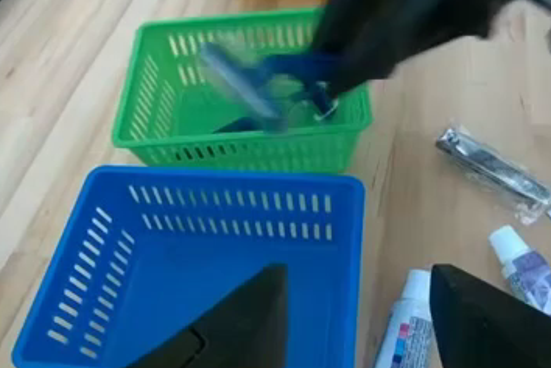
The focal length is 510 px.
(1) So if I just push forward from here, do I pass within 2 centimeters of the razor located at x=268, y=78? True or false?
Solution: false
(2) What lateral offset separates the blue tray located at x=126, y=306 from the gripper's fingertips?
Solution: 12 centimeters left
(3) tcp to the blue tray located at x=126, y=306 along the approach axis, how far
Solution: 16 centimeters
